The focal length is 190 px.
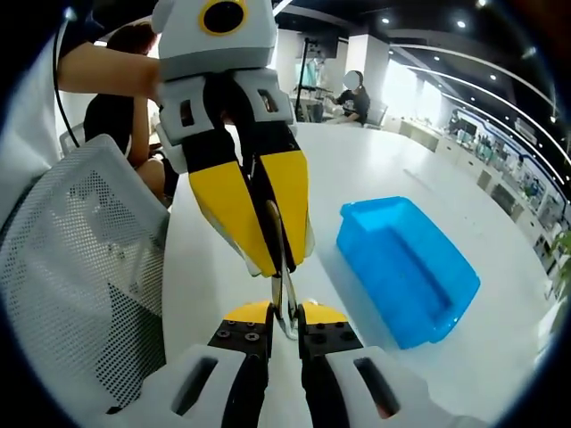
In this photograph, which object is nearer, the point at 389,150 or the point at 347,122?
the point at 389,150

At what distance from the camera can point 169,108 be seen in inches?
2.89

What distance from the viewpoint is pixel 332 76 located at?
10.335 feet

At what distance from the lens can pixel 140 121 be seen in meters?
0.418

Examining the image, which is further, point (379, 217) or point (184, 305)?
point (379, 217)

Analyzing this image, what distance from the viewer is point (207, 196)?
65mm

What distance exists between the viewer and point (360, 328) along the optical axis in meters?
0.143

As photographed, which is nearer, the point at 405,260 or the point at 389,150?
the point at 405,260

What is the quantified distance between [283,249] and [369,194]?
0.985 ft

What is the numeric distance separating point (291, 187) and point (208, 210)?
0.110ft

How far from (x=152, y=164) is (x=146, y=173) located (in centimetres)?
3.7

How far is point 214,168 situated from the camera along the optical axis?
6.8 centimetres

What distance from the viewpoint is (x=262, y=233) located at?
2.68 inches

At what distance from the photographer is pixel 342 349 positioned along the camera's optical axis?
60mm

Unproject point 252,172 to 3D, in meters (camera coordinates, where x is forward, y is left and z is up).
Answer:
(0.085, 0.016, 0.021)

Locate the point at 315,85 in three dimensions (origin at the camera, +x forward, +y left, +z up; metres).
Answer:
(1.512, -0.281, 1.317)

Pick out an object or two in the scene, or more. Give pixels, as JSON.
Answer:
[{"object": "thin tweezers", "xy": [286, 307]}]

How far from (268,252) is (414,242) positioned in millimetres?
236
